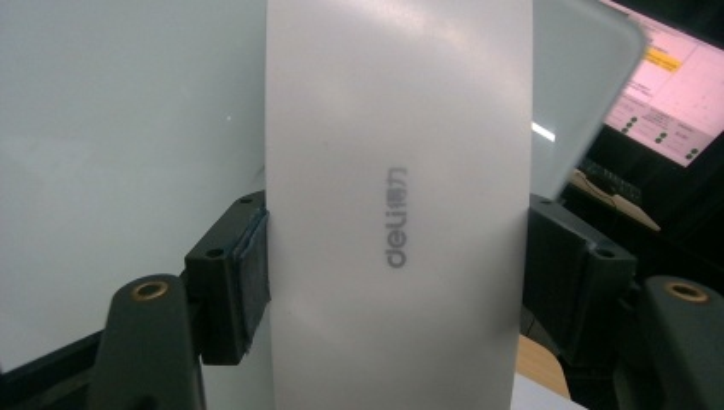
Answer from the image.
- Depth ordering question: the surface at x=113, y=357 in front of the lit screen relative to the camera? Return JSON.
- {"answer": true}
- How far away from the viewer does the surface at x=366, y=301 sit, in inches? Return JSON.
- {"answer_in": 3.6}
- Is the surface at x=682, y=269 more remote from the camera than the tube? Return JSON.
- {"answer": null}
